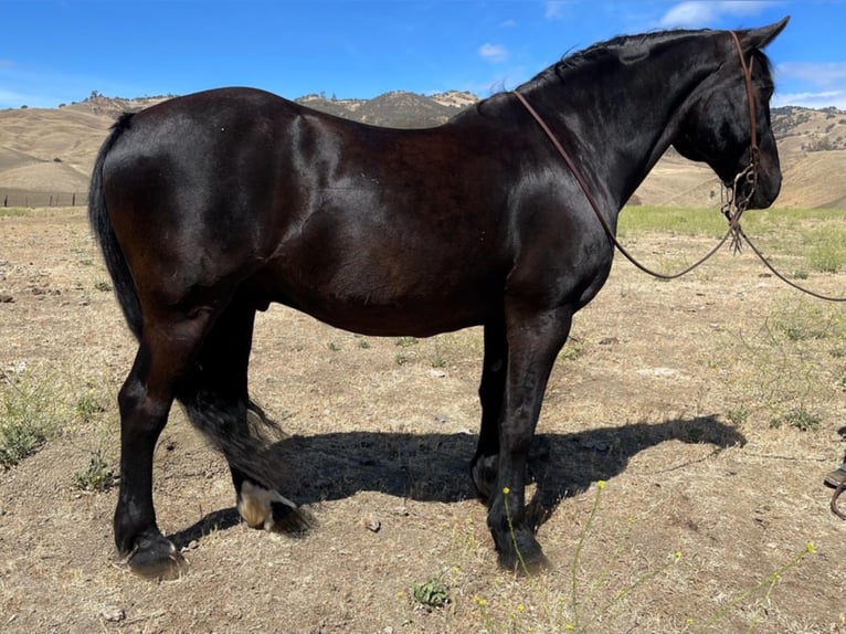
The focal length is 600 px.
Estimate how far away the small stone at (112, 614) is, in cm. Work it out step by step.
Opposite edges: (99, 614), (126, 614)
Actual size ~ 12.1 cm
Size in the image = 126 - 99 = 27 px
Depth = focal length * actual size / size in the image = 600 * 12.1 / 27 = 268.9 cm
